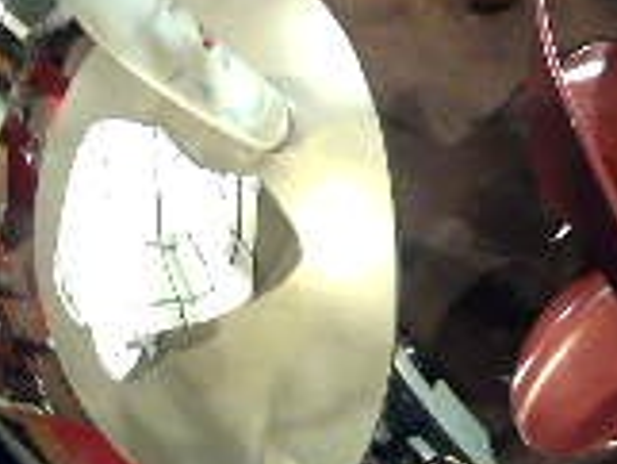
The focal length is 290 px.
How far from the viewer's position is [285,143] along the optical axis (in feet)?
0.923

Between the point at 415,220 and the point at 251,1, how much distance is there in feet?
2.873

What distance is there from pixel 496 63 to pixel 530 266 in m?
0.817

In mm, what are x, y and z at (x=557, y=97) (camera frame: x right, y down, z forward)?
(202, -99, 159)

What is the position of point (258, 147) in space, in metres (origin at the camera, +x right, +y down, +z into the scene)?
(-0.050, -0.077, 0.280)

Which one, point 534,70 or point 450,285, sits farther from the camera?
point 450,285

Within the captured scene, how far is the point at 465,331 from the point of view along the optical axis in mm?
928

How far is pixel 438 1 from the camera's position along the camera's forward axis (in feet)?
3.145

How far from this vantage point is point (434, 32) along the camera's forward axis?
969 mm

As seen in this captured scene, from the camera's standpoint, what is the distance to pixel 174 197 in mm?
321

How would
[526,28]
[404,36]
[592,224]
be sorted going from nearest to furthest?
[592,224] < [526,28] < [404,36]

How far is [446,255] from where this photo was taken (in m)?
0.958

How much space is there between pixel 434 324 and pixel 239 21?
1.031m

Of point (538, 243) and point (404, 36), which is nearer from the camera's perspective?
point (538, 243)

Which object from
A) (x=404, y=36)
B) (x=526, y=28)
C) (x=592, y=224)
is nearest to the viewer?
(x=592, y=224)

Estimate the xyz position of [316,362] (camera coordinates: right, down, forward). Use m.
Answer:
(0.000, 0.113, 0.260)

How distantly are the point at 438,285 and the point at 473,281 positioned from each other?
4.73 inches

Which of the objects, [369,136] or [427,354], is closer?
[369,136]

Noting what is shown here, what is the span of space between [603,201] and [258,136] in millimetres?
294

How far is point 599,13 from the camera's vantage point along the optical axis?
1.807ft

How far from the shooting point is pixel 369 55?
1.128 m

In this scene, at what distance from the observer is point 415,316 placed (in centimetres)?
101.3

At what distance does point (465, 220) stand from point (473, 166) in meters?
0.200
